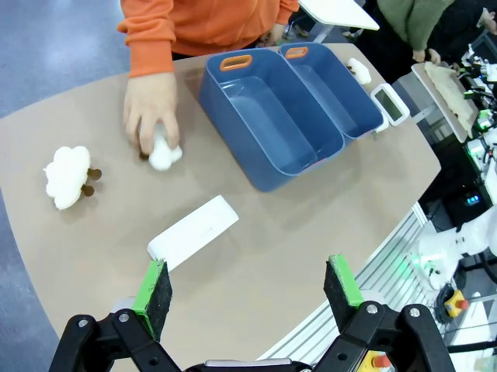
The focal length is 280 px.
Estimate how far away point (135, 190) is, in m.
0.443
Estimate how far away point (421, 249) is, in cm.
83.7
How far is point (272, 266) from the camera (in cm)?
48.7
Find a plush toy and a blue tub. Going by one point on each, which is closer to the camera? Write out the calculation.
Plush toy: pixel (67, 173), depth ≈ 36.9 cm
Blue tub: pixel (276, 131), depth ≈ 60.2 cm
Compare the depths: 36.9 < 60.2
Closer: plush toy
